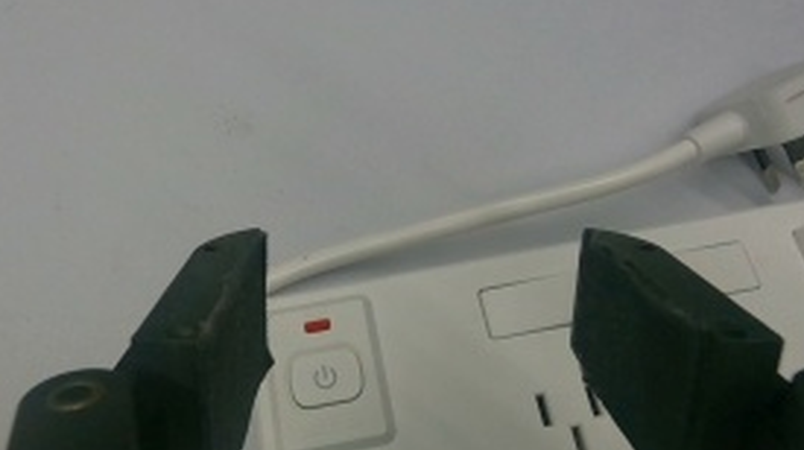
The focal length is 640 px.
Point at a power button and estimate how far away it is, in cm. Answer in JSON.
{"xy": [325, 372], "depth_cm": 16.0}
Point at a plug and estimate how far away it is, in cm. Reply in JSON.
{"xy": [776, 112], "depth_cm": 17.8}
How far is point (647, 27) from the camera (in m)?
0.234
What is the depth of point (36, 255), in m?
0.207
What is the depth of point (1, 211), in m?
0.214
